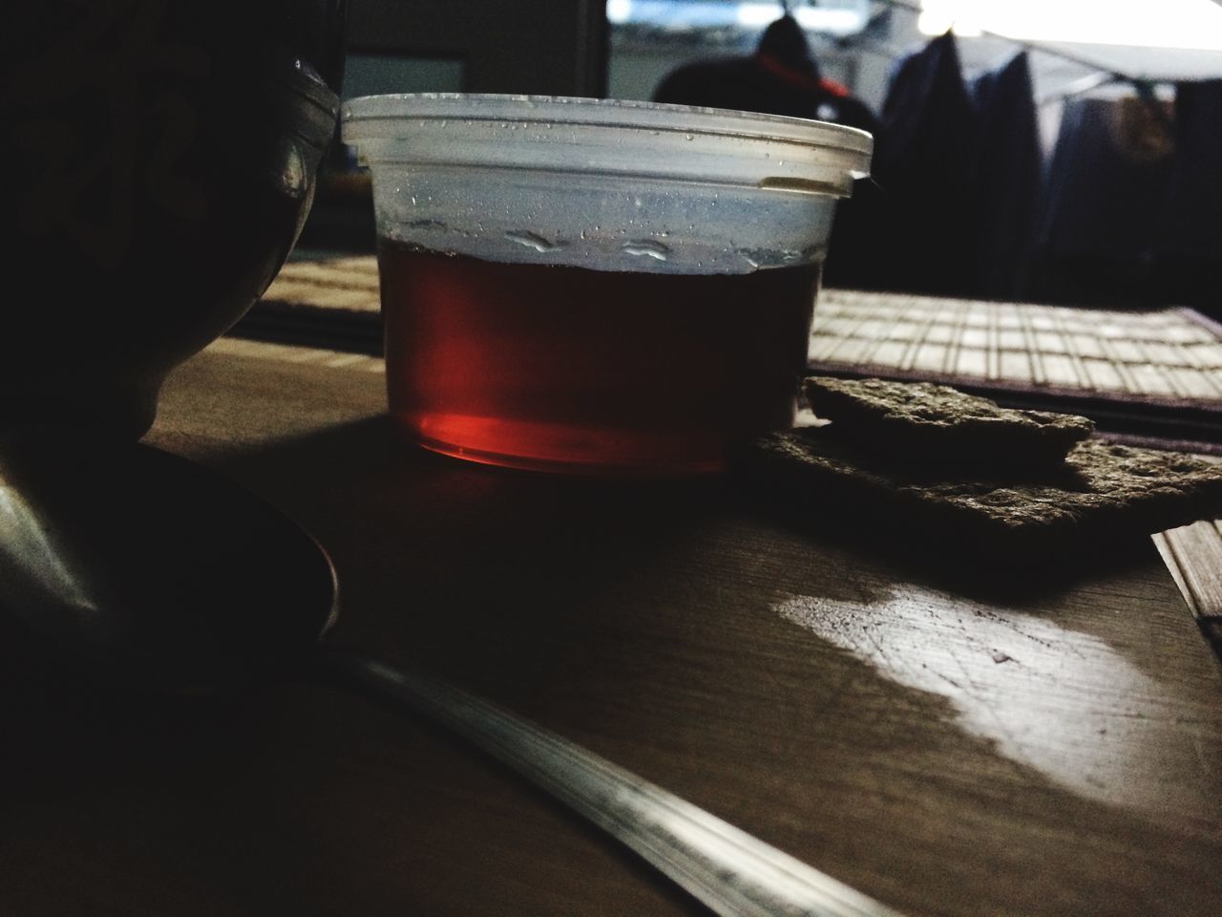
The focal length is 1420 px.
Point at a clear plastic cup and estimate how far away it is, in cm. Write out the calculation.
Pixel: (598, 274)
Opposite edges: (382, 270), (817, 278)
Apparent size = sqrt((817 - 382)^2 + (278 - 270)^2) = 435 px
Physical size: about 7.9 cm
Distance from the camera = focal length * physical size / apparent size = 1420 * 7.9 / 435 = 25.8 cm
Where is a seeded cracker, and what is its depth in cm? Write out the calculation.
Pixel: (945, 423)
Opposite edges: (808, 398), (1074, 445)
Apparent size = sqrt((1074 - 808)^2 + (445 - 398)^2) = 270 px
Physical size: about 4.9 cm
Distance from the camera = focal length * physical size / apparent size = 1420 * 4.9 / 270 = 25.8 cm
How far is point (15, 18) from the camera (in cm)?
22.0
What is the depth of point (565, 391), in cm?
25.4
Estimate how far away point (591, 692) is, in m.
0.216
